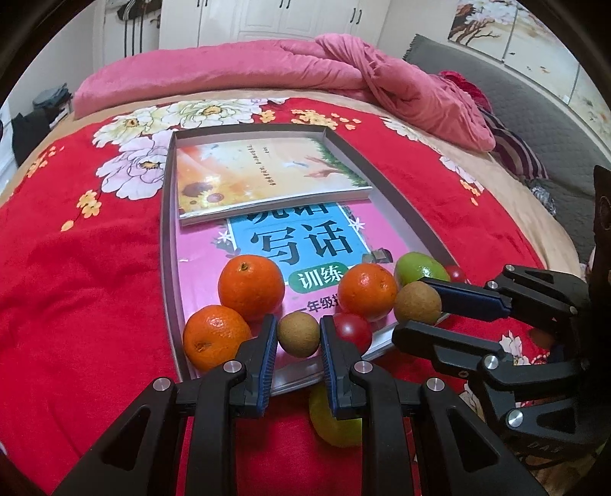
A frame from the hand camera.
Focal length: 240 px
Does the spot at (x=292, y=340) appear closer to the camera than the spot at (x=298, y=136) in this picture? (Y/N)
=> Y
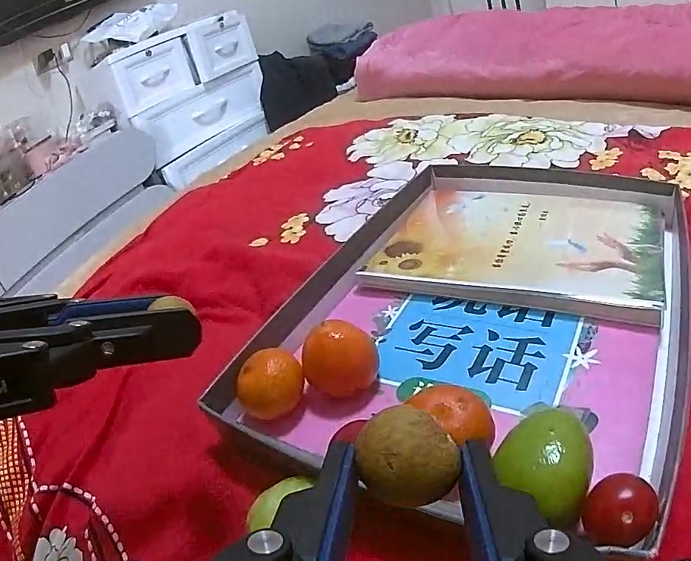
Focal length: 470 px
Does the spot at (x=55, y=343) appear closer to the camera than the spot at (x=474, y=46) in this picture? (Y/N)
=> Y
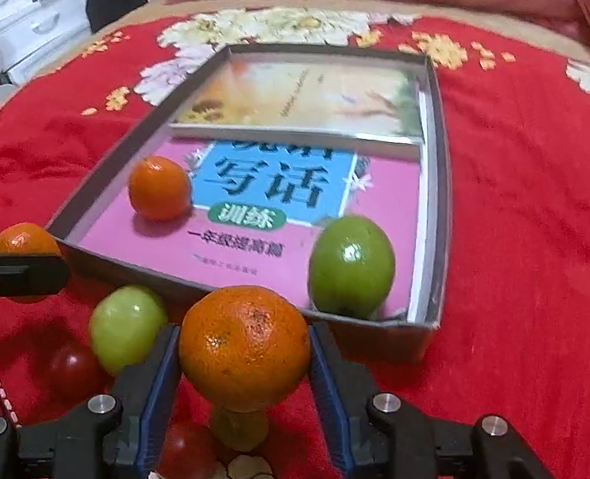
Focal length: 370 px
Does the spot at (x=553, y=135) appear closer to the camera than the spot at (x=486, y=267) in this picture? (Y/N)
=> N
